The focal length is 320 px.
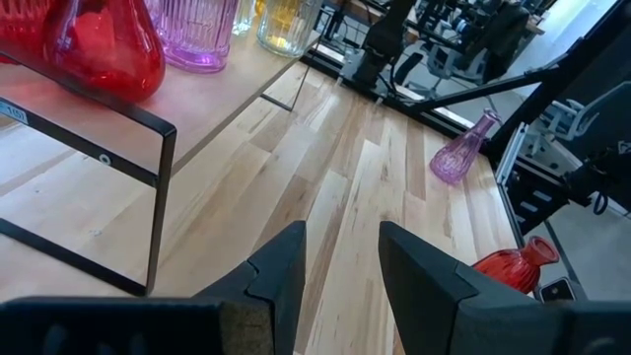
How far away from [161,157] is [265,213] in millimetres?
224

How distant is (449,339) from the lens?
0.06 meters

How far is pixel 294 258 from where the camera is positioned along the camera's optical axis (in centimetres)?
7.7

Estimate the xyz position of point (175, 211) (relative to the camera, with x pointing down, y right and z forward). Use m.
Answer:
(0.034, -0.154, 0.344)

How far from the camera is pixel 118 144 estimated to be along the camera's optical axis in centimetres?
19.3

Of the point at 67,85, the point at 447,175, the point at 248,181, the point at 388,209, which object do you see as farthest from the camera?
the point at 447,175

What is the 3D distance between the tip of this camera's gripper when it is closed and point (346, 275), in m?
0.28

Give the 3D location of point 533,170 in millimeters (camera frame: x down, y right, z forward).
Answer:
(-26, 545, 798)

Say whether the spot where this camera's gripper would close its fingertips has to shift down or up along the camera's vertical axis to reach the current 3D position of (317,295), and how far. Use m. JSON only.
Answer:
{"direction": "down", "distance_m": 0.103}

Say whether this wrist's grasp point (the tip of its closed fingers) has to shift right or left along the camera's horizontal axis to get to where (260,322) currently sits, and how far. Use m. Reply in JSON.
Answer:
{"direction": "left", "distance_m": 0.019}

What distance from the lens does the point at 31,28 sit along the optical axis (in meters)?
0.19

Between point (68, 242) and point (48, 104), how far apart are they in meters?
0.14

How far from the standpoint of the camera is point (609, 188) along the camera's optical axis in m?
0.77

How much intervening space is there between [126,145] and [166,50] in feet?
0.40

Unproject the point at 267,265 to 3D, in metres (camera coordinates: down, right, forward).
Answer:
(0.019, -0.011, 0.072)

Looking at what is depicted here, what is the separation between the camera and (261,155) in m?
0.47

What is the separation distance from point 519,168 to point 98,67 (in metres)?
0.88

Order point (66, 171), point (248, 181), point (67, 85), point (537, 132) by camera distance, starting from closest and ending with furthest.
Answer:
1. point (67, 85)
2. point (66, 171)
3. point (248, 181)
4. point (537, 132)

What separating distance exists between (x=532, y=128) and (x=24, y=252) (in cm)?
94.0

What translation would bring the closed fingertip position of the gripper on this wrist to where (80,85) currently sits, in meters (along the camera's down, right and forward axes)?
(-0.070, -0.136, 0.059)

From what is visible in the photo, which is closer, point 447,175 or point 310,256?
point 310,256

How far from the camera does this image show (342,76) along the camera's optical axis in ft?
2.52

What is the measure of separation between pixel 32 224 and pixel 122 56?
189 millimetres

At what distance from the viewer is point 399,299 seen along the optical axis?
0.09 m

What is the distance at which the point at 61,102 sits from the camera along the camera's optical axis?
0.20 metres

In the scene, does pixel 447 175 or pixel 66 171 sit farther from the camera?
pixel 447 175
